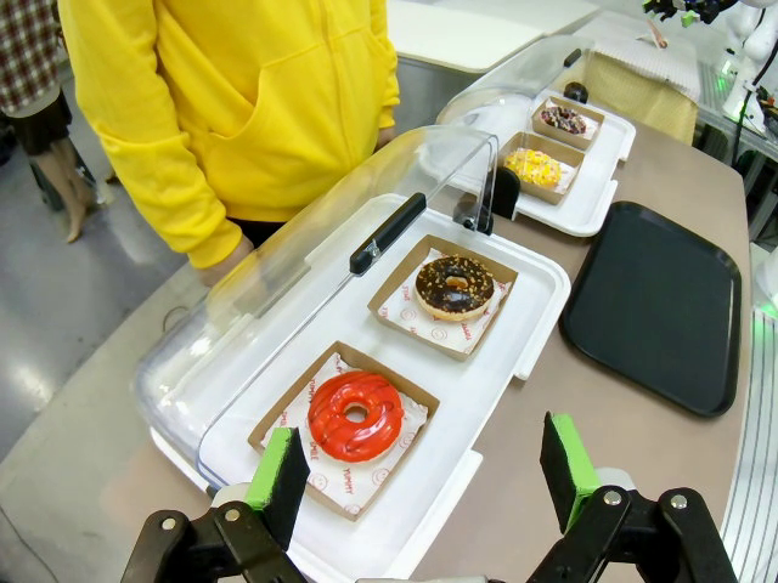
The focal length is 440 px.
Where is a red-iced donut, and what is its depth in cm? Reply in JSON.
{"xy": [349, 440], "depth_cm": 38.4}
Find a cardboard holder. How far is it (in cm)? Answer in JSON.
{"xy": [503, 273], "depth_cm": 53.9}
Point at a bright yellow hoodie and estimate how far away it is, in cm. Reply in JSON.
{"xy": [234, 108], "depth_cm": 47.1}
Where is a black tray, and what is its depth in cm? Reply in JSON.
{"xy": [652, 310], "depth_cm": 52.8}
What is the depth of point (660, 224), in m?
0.635
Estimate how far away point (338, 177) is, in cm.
62.8
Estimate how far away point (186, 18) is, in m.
0.371
